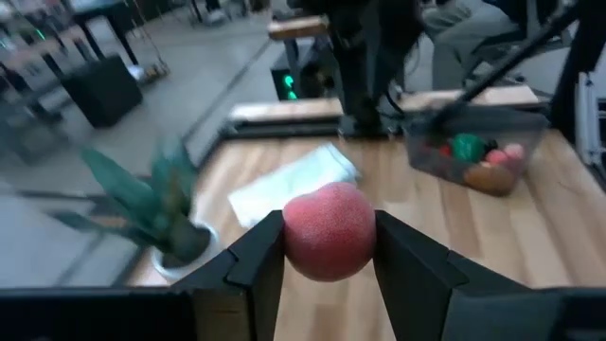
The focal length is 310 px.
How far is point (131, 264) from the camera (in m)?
0.525
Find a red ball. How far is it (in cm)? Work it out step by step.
Pixel: (329, 214)
Edges: (327, 185), (332, 280)
Span in pixels = sqrt((332 - 327)^2 + (280 - 185)^2) = 95 px
Actual span: about 3.0 cm
Depth = focal length * actual span / span in pixels = 310 * 3.0 / 95 = 9.8 cm
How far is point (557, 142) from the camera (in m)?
0.551
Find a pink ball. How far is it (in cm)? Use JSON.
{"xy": [495, 156], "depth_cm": 49.6}
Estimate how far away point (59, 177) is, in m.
2.701
